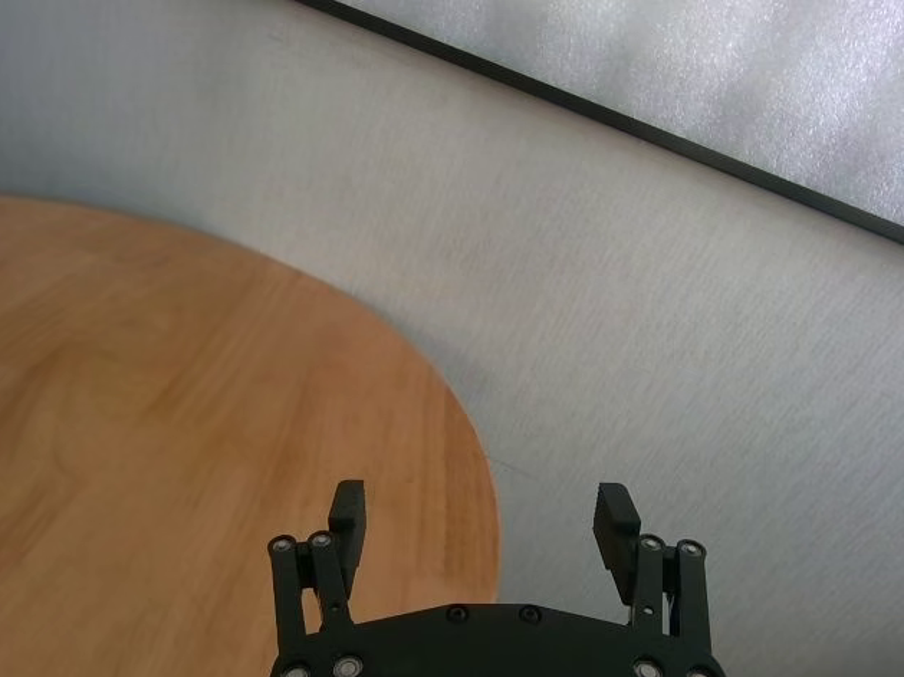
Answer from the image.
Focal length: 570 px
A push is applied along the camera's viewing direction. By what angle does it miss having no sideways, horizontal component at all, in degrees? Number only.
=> 64
